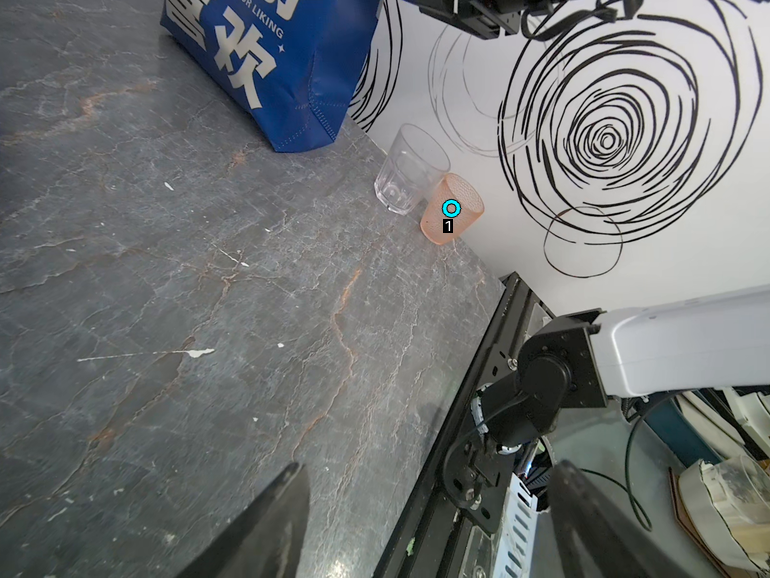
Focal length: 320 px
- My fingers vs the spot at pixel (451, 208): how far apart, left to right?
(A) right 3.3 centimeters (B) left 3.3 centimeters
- (A) right 3.3 centimeters
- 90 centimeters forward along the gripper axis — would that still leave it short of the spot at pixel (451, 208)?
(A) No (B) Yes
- (A) No
